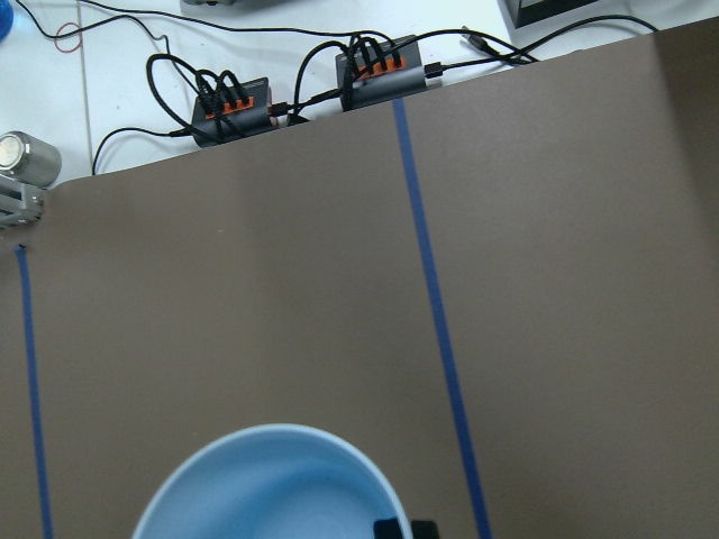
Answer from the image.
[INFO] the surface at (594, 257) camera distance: 41 centimetres.
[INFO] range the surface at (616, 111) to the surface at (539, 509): 32 centimetres.
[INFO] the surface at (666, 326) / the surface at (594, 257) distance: 7 centimetres.
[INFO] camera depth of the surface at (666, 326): 39 centimetres.
